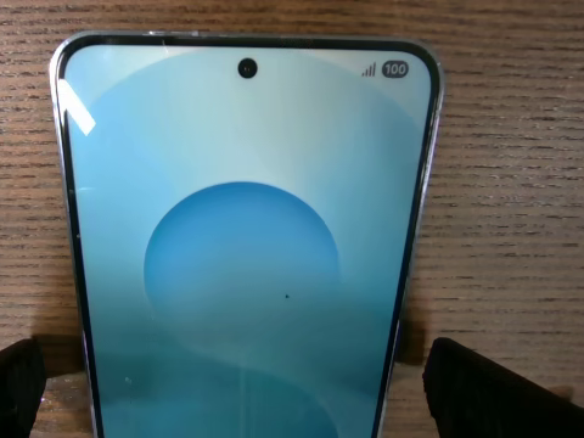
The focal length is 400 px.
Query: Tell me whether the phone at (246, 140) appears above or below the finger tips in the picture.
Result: above
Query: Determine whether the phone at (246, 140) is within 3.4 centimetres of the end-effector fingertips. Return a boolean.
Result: false
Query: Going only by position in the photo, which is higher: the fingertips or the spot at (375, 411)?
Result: the fingertips
